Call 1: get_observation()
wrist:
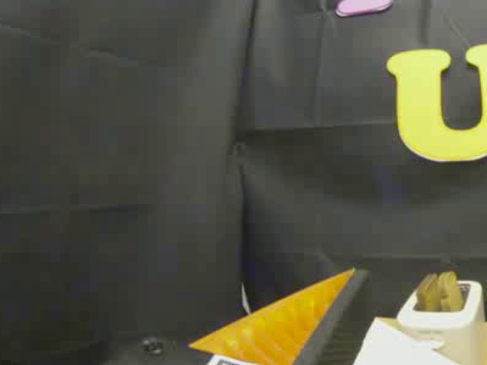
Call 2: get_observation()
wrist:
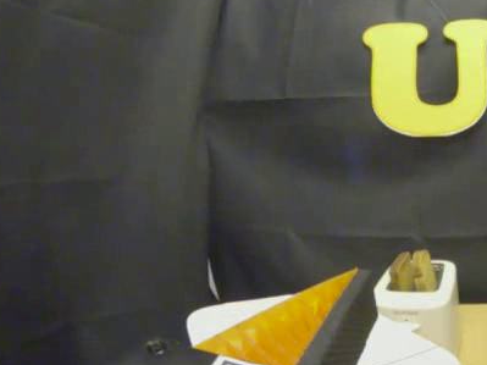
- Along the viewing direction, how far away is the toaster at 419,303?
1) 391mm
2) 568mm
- 2
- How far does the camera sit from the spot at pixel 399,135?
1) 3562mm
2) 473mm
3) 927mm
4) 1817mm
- 3
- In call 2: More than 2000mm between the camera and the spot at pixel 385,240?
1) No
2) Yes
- 1
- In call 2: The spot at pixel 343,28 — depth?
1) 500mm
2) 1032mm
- 2
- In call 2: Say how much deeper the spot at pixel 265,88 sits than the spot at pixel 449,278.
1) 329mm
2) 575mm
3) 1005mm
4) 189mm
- 2
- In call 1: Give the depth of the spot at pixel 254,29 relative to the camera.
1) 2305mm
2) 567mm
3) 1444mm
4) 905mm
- 3
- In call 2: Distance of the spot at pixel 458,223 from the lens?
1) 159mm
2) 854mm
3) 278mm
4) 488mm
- 2
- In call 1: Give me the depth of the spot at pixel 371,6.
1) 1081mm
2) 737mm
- 1
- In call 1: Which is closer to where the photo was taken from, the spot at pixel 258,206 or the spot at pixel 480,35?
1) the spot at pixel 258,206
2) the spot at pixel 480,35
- 2
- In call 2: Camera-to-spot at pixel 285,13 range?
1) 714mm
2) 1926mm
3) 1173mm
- 3
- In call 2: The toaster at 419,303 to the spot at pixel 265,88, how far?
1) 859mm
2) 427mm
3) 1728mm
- 1
